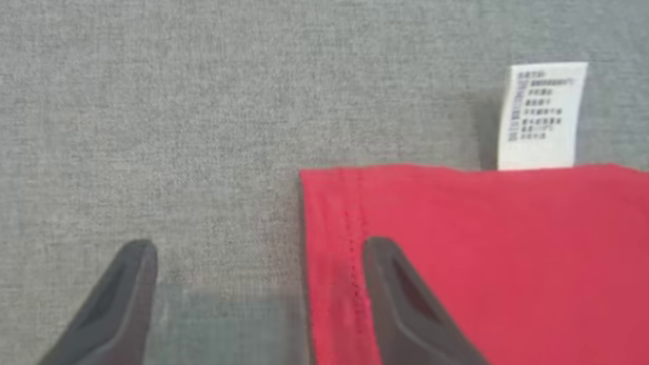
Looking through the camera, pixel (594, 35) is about 8 in away.
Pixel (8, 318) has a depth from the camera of 5 in.
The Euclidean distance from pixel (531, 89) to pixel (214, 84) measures 4 in.
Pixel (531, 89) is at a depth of 7 in.
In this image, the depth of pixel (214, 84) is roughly 7 in.
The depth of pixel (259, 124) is 6 in.
